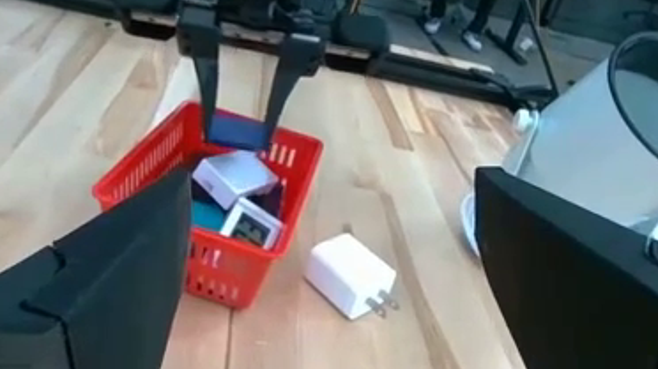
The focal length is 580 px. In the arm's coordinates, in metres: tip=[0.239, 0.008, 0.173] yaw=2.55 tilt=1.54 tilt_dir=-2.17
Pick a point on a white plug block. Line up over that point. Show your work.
White plug block: at (351, 274)
Going straight down, the gripper lands: below the image
Offset right in the image ≈ 0.061 m
Offset up in the image ≈ 0.192 m
Image right, in the arm's axes = (cos(yaw), sin(yaw)) = (cos(2.55), sin(2.55)) = (-0.830, 0.558)
Image up, in the arm's axes = (-sin(yaw), cos(yaw)) = (-0.558, -0.830)
Move = offset right * image right + offset up * image up = 0.061 * (-0.830, 0.558) + 0.192 * (-0.558, -0.830) = (-0.158, -0.125) m
New position = tip + move = (0.239, 0.008) + (-0.158, -0.125) = (0.081, -0.117) m
Distance to move = sqrt((-0.158)^2 + (-0.125)^2) = 0.201 m
Already lined up (within 0.02 m)? 0.201 >= 0.02, so no
